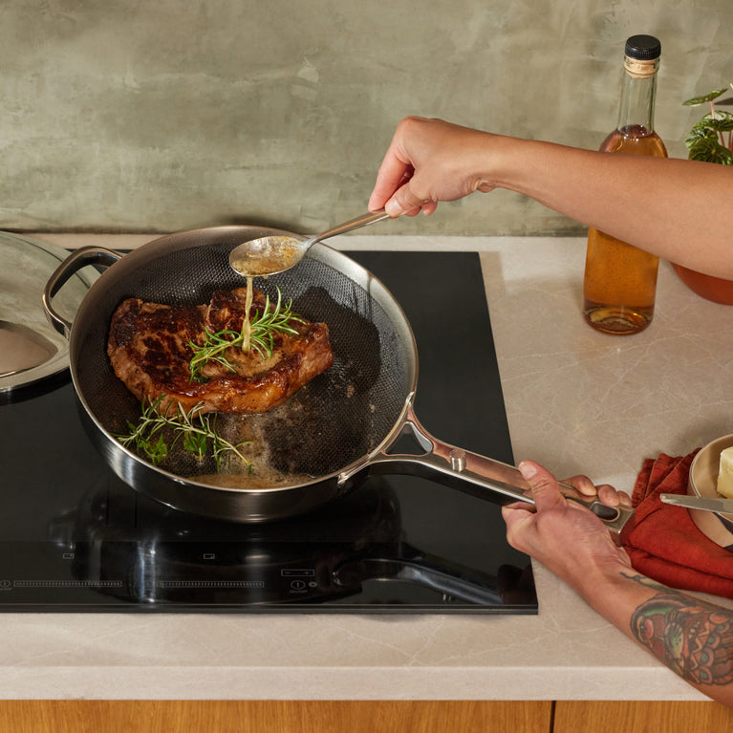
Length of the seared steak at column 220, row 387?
roughly 0.186 metres
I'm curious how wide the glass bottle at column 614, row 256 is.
roughly 0.063 metres
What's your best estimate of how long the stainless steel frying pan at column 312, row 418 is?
roughly 0.519 metres
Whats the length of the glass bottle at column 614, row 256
roughly 0.260 metres
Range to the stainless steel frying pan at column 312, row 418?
roughly 1.122 metres
